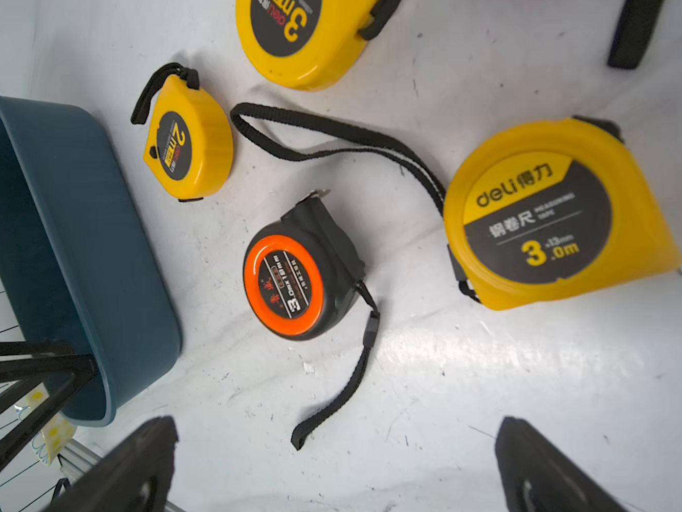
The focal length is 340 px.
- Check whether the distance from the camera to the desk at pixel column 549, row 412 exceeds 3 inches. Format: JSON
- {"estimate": true}
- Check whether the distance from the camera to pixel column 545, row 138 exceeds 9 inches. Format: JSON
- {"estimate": false}
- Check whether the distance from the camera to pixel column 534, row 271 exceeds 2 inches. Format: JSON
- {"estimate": true}
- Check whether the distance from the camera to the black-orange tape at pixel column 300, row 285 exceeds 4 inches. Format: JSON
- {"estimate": true}
